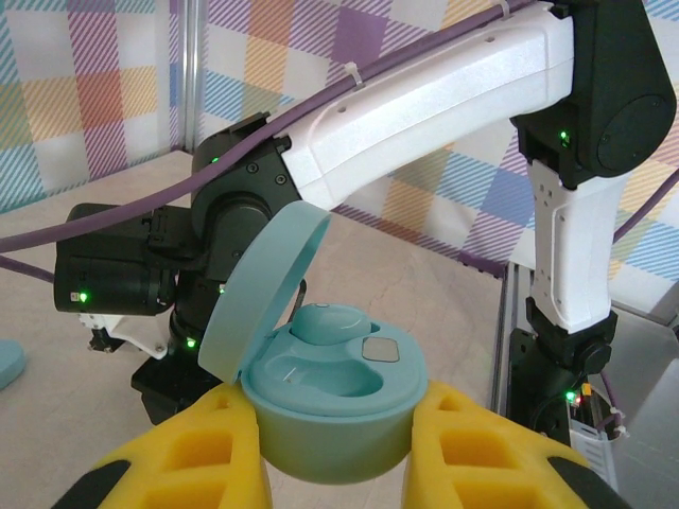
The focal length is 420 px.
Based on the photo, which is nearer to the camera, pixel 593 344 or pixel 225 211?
pixel 225 211

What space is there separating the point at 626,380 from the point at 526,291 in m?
0.198

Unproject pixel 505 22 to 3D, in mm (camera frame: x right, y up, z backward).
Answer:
(101, 138, -243)

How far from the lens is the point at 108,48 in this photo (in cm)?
68.5

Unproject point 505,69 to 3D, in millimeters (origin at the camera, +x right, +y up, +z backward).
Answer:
(98, 106, -236)

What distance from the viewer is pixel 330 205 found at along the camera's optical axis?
25.2 cm

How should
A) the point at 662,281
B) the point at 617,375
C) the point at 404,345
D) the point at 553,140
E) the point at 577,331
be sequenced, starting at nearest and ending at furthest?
the point at 404,345
the point at 553,140
the point at 577,331
the point at 617,375
the point at 662,281

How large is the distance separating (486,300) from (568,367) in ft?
0.730

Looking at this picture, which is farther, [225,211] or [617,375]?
[617,375]

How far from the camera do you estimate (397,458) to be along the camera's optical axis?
0.080 meters

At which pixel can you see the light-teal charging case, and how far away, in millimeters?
[340,419], 73 millimeters

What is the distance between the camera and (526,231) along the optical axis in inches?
30.21

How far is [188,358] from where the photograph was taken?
12.46 inches

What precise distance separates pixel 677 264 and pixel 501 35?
68.8cm

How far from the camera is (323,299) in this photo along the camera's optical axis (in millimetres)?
593

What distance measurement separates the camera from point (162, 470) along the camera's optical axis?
60 millimetres

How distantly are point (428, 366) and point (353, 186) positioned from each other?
1.144 ft

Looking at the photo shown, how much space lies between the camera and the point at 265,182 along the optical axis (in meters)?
0.232
